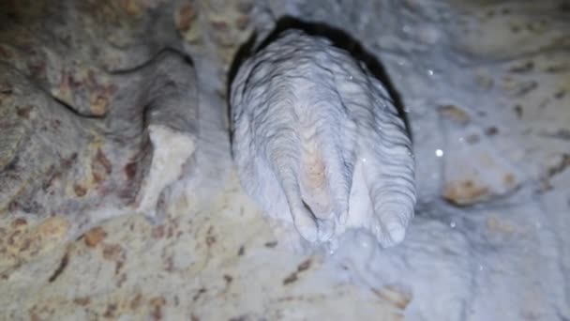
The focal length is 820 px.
Tell me the distance between the spot at (496, 256) and the white rock at pixel (321, 142). Use metres. Digits only.
Answer: 0.34
Tell me the distance between the camera and the spot at (72, 129). Use metres. Digits only.
Answer: 1.18
I want to know how far the white rock at pixel (321, 142) is from the camera. Use metres. Digits only.
Answer: 1.08
how far away is the spot at (76, 2) from the spot at (72, 129)
Use metres. Digits only.
Answer: 0.26
Is the spot at (496, 256) less than 2 m from the camera? Yes or no?
Answer: yes
I want to know how far the spot at (543, 196) is from the camera. Use metres. Digits only.
Answer: 1.26
For this image, determine the depth of the spot at (76, 2). Use metres. Digits only.
Answer: 1.33
